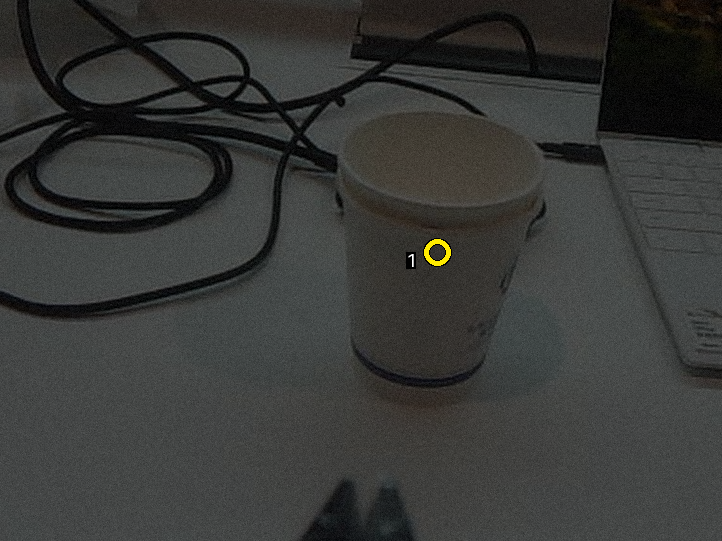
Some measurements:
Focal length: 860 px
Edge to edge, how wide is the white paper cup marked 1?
It's about 6.0 centimetres across.
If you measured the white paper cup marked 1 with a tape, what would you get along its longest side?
10.9 centimetres end to end.
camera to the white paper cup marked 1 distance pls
I'd estimate 28.5 centimetres.
